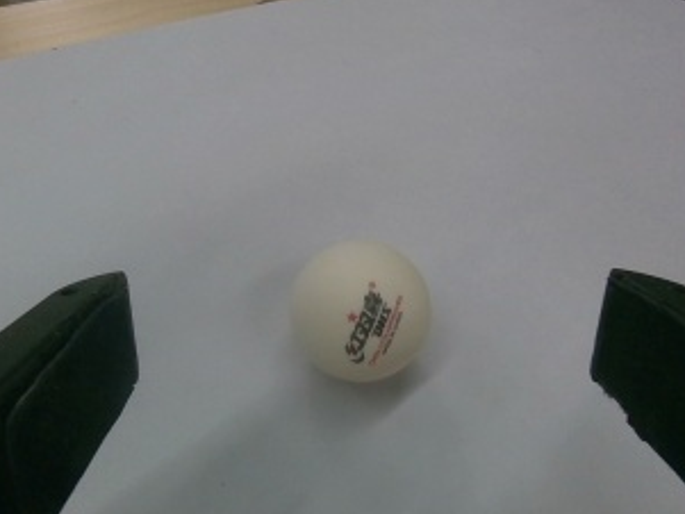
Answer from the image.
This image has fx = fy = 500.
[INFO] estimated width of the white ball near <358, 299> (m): 0.04
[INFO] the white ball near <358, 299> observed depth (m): 0.12
